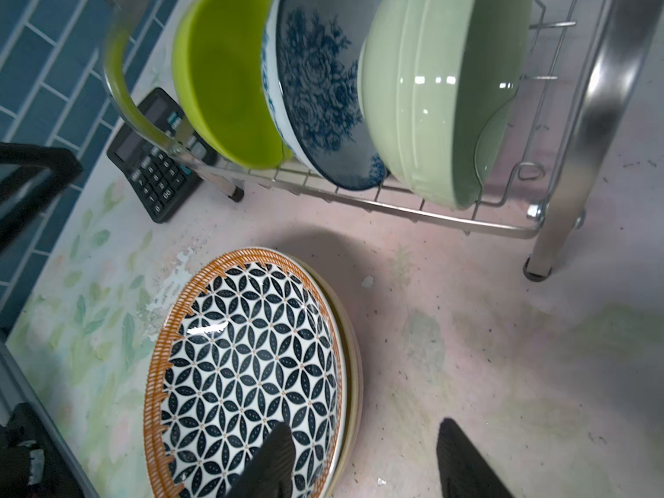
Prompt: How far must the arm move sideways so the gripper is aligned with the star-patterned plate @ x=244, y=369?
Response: left by 0.100 m

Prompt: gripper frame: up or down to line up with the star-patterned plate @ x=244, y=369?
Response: down

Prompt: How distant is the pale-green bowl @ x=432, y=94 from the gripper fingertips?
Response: 0.113 m

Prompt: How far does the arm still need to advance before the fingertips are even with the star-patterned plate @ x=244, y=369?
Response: 0.131 m

